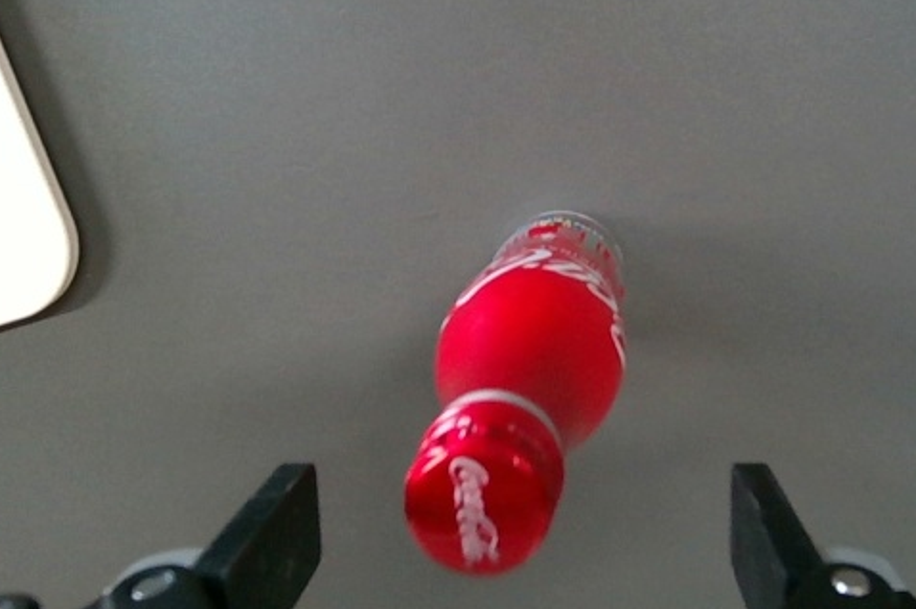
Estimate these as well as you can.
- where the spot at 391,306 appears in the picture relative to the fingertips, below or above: above
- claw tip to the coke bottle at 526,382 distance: 0.021m
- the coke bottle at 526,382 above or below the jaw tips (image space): above
